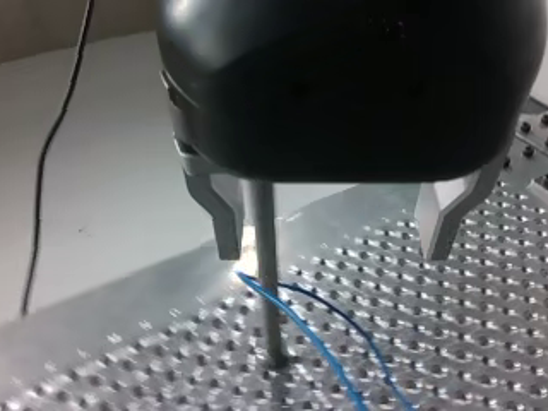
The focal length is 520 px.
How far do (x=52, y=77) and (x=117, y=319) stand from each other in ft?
6.050

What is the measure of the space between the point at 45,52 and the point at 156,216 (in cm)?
125.1

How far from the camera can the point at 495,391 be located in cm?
30.0

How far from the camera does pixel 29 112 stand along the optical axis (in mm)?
1776

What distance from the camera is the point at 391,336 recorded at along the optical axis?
13.02 inches

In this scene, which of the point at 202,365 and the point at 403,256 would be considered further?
the point at 403,256

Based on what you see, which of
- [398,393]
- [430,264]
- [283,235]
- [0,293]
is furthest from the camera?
[0,293]

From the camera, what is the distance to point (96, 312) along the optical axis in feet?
1.172

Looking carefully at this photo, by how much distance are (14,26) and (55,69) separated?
8.70 inches

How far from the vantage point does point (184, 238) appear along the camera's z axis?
1188mm

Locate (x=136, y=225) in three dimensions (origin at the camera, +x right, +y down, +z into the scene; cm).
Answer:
(-32.0, 4.6, 122.4)

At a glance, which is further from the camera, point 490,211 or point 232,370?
point 490,211

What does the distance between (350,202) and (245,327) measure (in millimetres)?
148

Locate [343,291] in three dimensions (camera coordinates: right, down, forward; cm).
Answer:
(4.8, 6.0, 36.0)

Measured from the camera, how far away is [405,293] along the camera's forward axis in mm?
360

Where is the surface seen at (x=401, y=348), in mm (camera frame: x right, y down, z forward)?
(81, 91, 324)

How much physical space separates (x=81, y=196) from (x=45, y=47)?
1.098 meters

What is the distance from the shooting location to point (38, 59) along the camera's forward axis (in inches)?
81.94

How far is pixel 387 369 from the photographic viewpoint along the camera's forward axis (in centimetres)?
31.2

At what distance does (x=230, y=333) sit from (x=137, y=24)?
2130 mm

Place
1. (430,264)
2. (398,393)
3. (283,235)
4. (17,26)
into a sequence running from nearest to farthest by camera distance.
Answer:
1. (398,393)
2. (430,264)
3. (283,235)
4. (17,26)

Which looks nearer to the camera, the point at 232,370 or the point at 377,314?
the point at 232,370

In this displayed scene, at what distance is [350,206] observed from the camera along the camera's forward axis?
42.9 cm
